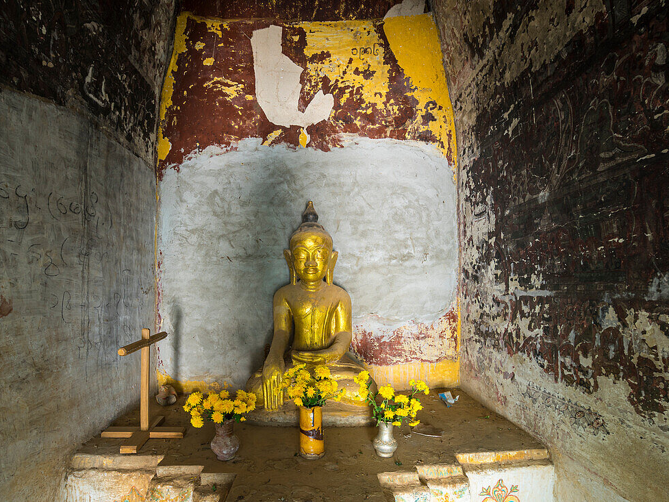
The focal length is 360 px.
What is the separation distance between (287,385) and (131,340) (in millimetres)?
1654

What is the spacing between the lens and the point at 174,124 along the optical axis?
13.5ft

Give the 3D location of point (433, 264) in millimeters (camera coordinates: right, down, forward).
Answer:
(1169, 155, 4245)

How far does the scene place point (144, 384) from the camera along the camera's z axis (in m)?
2.88

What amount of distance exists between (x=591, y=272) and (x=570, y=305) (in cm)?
30

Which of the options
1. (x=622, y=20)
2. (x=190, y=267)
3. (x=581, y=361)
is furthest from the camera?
(x=190, y=267)

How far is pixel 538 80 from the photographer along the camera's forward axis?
283 cm

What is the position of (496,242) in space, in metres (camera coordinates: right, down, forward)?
(1.55, -0.08, 3.48)

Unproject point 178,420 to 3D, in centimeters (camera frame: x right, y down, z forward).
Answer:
(-147, 159, 333)

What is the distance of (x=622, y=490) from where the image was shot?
2190mm

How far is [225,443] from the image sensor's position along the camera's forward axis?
2.62 meters

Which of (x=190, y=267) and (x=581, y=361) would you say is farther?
(x=190, y=267)

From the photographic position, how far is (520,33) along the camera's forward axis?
300 cm

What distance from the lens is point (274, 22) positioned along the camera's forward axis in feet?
13.8

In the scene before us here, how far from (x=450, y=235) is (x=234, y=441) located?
10.2 feet

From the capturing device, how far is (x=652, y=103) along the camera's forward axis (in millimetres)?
1964

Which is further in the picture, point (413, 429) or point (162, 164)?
point (162, 164)

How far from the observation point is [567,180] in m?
2.57

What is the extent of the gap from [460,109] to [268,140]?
224 cm

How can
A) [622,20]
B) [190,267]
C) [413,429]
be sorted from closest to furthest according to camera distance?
1. [622,20]
2. [413,429]
3. [190,267]

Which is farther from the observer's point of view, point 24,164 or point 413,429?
point 413,429

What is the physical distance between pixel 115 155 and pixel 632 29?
3877mm

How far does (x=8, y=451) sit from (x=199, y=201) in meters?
2.70
